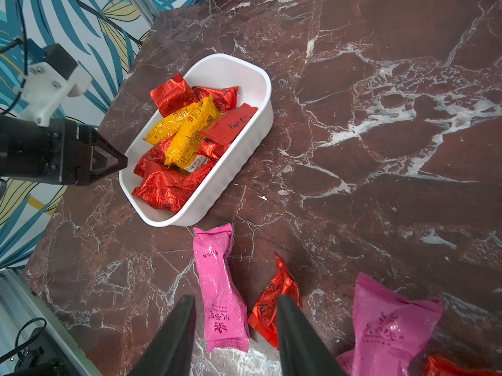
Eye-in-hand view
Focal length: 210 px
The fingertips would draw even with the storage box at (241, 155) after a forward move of 219 mm.
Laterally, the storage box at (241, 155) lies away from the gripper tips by 9 mm right.
